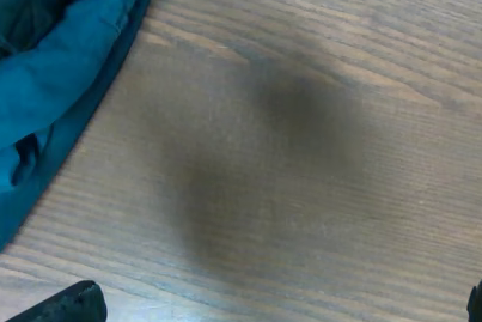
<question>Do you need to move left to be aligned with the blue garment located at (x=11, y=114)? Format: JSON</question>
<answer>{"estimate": true}</answer>
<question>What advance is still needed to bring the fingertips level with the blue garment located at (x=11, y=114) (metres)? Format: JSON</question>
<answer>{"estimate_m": 0.127}</answer>
